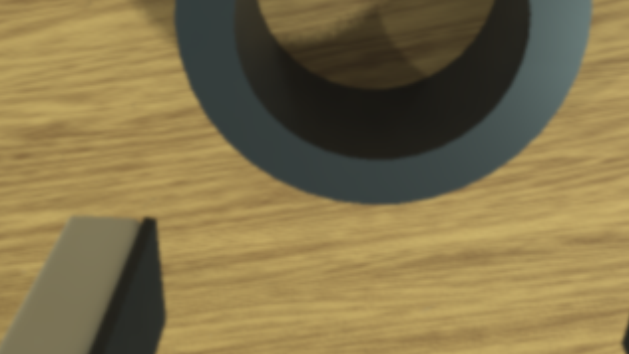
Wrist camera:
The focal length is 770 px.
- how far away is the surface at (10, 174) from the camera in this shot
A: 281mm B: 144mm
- A
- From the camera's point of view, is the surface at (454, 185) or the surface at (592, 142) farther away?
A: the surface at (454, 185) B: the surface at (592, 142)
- B
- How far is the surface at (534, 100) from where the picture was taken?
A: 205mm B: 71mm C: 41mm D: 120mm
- A
